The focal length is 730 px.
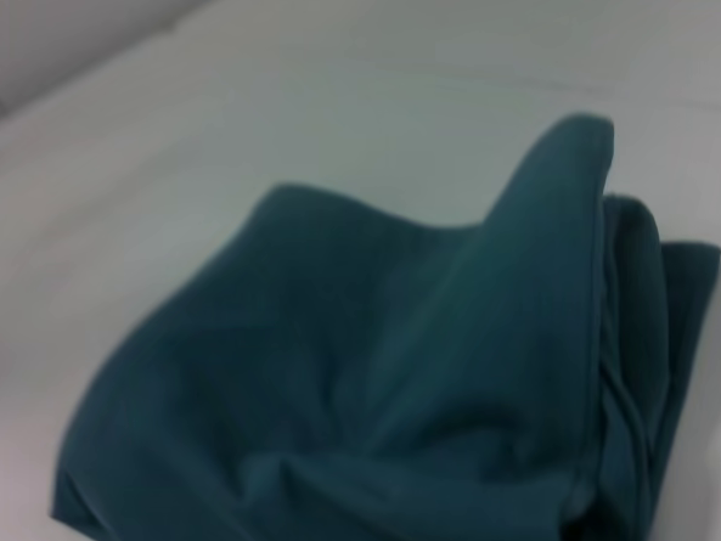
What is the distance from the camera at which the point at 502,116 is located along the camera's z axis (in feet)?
1.725

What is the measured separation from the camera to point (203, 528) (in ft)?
0.962

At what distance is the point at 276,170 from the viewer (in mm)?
572

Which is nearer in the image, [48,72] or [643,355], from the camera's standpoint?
[643,355]

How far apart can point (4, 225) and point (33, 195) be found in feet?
0.152

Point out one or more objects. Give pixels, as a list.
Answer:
- blue shirt [406, 395]

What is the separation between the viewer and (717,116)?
1.455 feet

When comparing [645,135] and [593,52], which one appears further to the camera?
[593,52]

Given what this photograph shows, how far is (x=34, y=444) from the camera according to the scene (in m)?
0.407

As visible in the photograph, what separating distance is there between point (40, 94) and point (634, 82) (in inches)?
27.58

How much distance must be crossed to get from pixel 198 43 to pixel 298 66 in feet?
0.713

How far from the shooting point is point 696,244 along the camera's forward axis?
354 mm

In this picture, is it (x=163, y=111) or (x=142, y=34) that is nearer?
(x=163, y=111)

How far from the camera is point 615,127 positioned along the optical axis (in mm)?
470

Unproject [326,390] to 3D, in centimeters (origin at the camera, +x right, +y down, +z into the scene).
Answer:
(-1.6, 5.5, 33.8)

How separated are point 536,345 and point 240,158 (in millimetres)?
389

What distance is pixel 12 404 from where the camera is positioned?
44.2 cm

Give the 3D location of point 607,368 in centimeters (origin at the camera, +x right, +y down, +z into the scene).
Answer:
(9.4, 3.8, 28.1)
